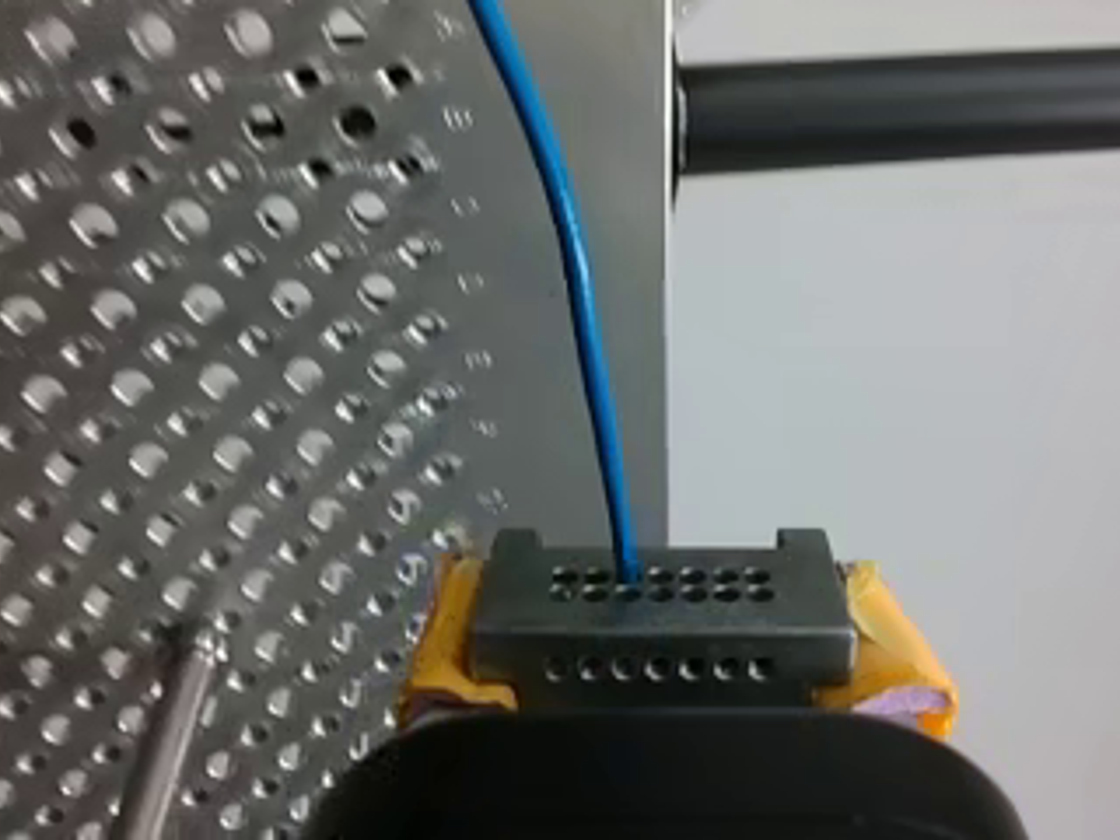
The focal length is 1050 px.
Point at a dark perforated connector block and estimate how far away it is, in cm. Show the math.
Location: (726, 635)
Endpoints: (474, 619), (848, 619)
Apparent span = 848 - 474 = 374 px
Real span ~ 4.0 cm
Depth = focal length * real span / apparent span = 1050 * 4.0 / 374 = 11.2 cm
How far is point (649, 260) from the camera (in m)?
0.265
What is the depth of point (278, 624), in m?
0.292
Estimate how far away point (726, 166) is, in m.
0.289
